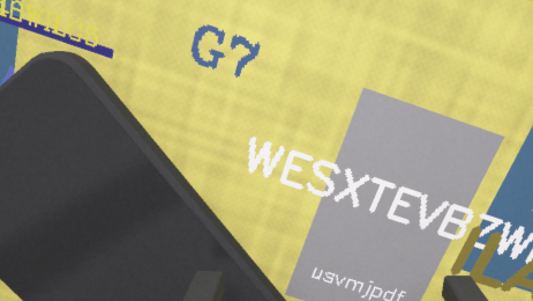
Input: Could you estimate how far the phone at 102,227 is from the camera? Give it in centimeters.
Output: 12.4 centimeters
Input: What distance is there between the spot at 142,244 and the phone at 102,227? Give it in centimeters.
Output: 1.3 centimeters
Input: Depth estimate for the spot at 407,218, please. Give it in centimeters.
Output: 12.0 centimeters
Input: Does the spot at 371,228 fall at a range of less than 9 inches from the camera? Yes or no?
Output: yes
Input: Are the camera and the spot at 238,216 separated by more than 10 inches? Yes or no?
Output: no
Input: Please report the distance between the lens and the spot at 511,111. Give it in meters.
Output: 0.107 meters
